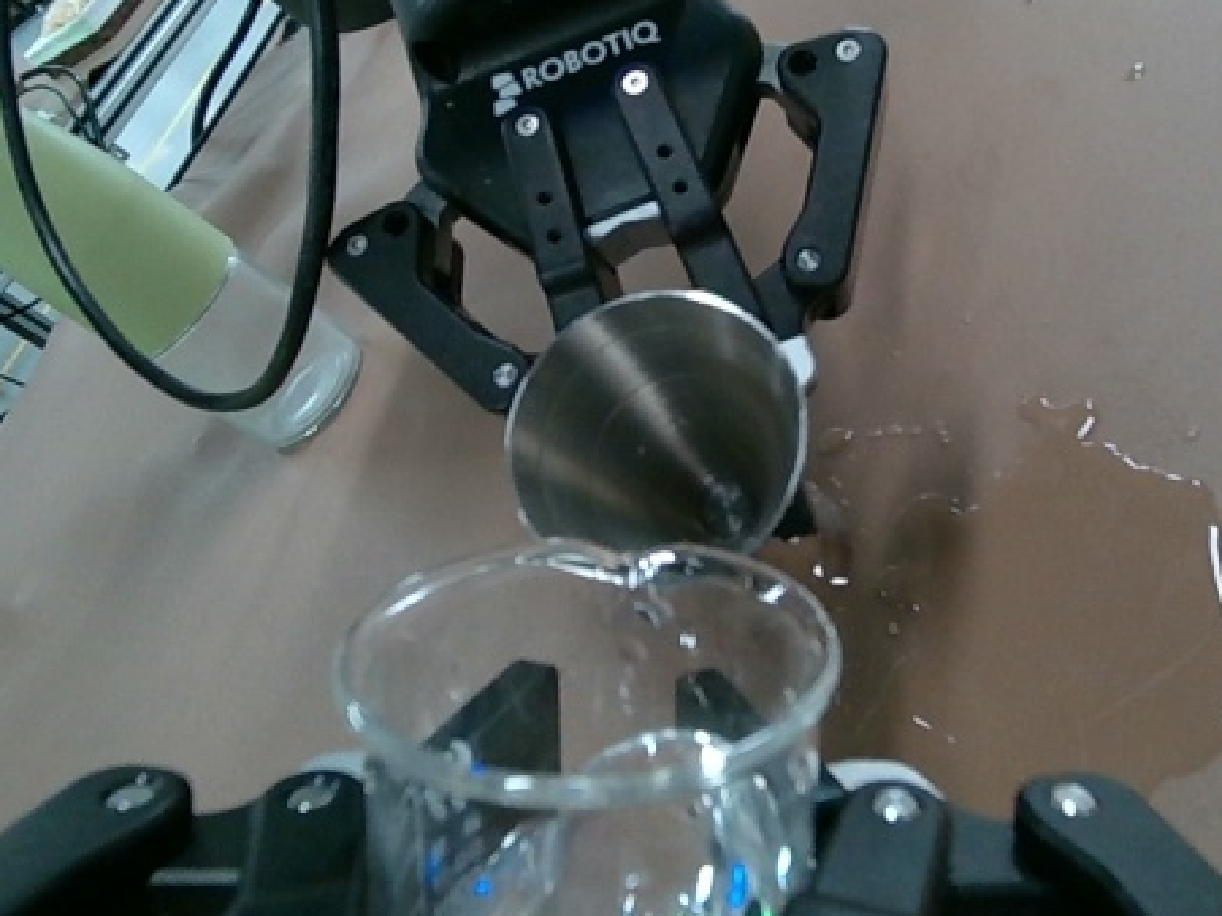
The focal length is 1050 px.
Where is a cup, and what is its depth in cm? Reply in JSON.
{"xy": [583, 716], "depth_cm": 14.7}
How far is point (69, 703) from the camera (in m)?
0.50
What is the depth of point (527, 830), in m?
0.10
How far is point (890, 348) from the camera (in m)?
0.34
